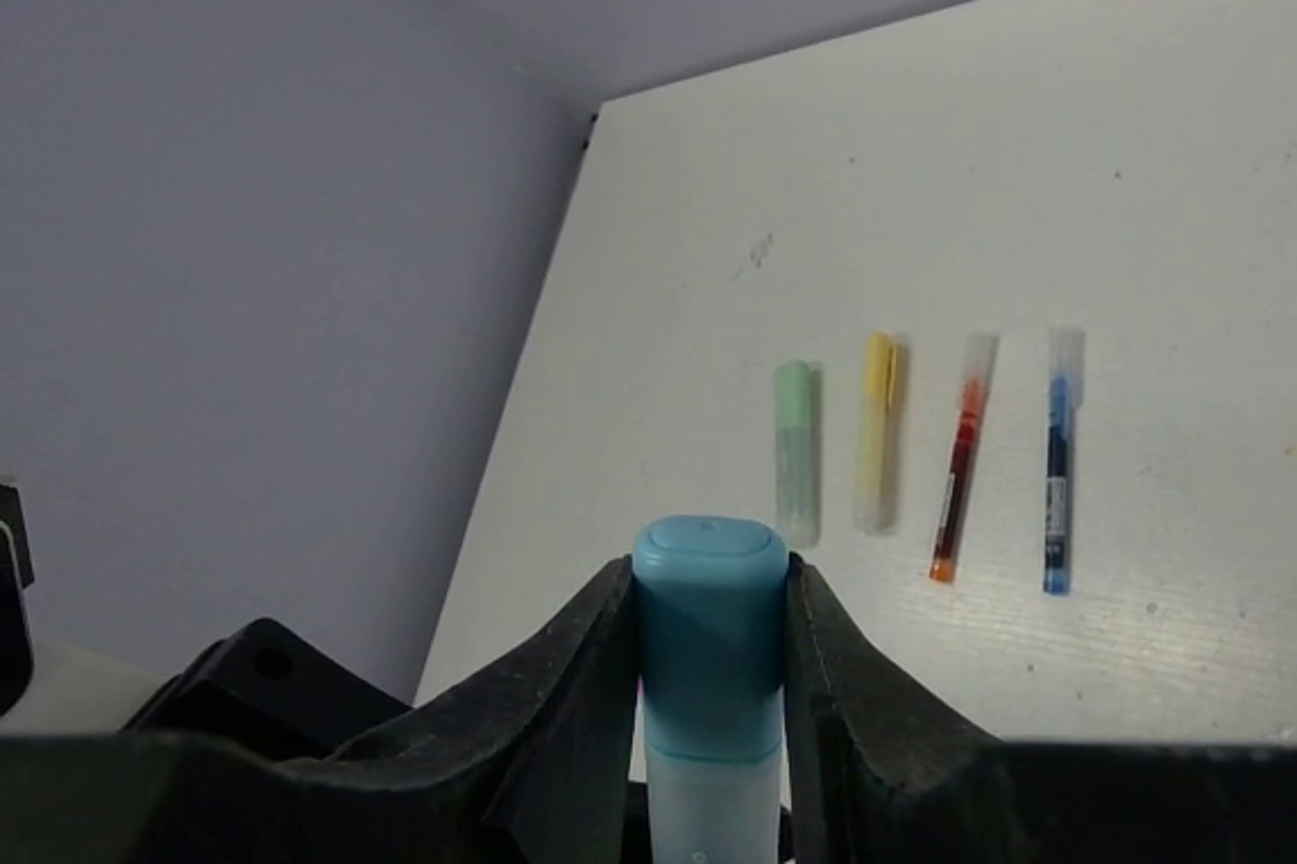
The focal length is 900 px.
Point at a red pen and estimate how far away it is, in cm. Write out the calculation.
Location: (985, 343)
Opposite edges: (941, 582), (984, 334)
Apparent size = √((984 - 941)² + (582 - 334)²) = 252 px
True size ≈ 14.3 cm
Distance from the camera = focal length · true size / apparent size = 900 · 14.3 / 252 = 51.1 cm
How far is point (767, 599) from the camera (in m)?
0.134
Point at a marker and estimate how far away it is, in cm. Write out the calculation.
Location: (1066, 343)
Opposite edges: (1056, 595), (1067, 330)
Apparent size = √((1067 - 1056)² + (595 - 330)²) = 265 px
True size ≈ 14.2 cm
Distance from the camera = focal length · true size / apparent size = 900 · 14.2 / 265 = 48.2 cm
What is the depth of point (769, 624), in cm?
13.6
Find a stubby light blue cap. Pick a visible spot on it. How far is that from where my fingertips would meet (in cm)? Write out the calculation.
Where the fingertips would meet: at (712, 587), depth ≈ 14.9 cm
Stubby light blue cap: at (708, 572), depth ≈ 13.3 cm
Forward = object depth - fingertip depth = 13.3 - 14.9 = -1.6 cm
Right of the fingertips ≈ 0.0 cm
Down from the fingertips ≈ -0.4 cm
Total distance = √(forward² + right² + down²) = √((-1.6)² + 0.0² + (-0.4)²) = 1.6 cm
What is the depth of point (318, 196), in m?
0.695
